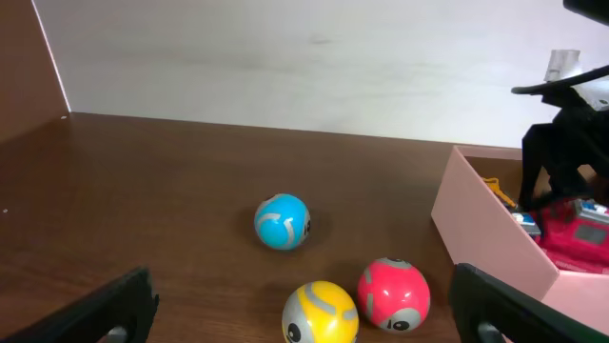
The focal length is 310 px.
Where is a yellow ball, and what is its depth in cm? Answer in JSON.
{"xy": [320, 320], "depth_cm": 21.8}
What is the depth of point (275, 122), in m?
0.64
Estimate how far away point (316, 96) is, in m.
0.61
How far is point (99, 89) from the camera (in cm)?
64.7
